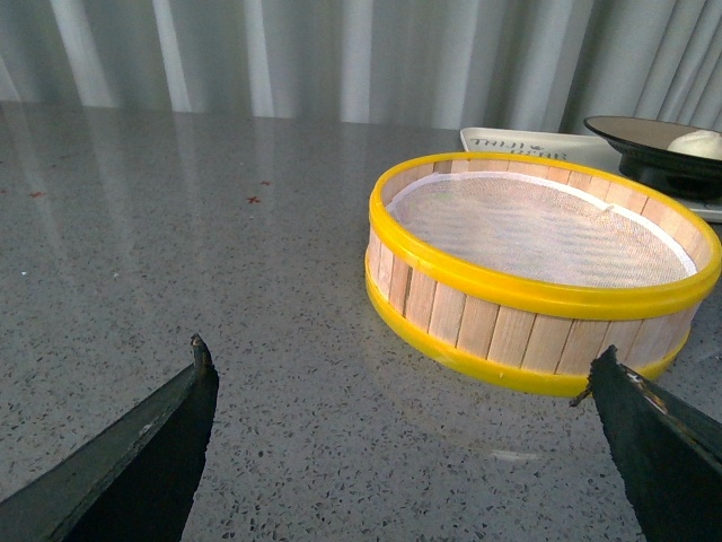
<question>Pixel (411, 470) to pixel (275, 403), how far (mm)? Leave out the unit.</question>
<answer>75</answer>
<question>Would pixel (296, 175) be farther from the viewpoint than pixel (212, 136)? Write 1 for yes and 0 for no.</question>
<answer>0</answer>
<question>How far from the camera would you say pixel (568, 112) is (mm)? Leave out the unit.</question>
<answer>724</answer>
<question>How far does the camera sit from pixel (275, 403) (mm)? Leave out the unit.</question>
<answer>227</answer>
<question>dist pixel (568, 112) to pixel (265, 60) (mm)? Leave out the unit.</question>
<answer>486</answer>
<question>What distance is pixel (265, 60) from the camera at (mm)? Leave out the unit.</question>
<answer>679</answer>
